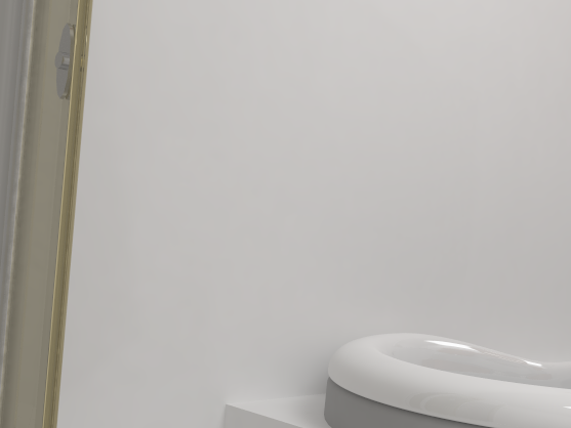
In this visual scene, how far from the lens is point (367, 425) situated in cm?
177

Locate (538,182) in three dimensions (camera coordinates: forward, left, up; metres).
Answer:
(2.90, -0.82, 0.10)

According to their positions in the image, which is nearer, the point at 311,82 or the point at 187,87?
the point at 187,87

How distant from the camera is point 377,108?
93.8 inches

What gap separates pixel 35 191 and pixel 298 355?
39.1 inches

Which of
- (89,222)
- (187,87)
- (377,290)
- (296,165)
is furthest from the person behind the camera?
(377,290)

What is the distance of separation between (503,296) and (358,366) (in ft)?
3.60

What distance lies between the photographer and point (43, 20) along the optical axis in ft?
4.74

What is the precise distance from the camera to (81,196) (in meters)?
1.84

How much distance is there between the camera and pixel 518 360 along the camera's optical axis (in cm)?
249

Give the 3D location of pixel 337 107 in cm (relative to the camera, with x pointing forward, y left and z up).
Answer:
(229, -13, 27)

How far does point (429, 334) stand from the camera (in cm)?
257

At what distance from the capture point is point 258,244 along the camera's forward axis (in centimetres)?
214

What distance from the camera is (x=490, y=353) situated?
2.46m

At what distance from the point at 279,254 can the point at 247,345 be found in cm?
23

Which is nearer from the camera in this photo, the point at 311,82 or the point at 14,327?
the point at 14,327

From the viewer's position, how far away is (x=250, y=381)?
214cm

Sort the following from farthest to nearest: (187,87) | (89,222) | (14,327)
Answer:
(187,87), (89,222), (14,327)

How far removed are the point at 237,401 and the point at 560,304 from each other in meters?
1.39

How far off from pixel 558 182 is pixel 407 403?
154 cm

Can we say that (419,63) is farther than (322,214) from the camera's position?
Yes

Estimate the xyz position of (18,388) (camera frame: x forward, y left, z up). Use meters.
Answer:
(1.42, 0.40, -0.26)

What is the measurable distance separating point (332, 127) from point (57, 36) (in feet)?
3.26
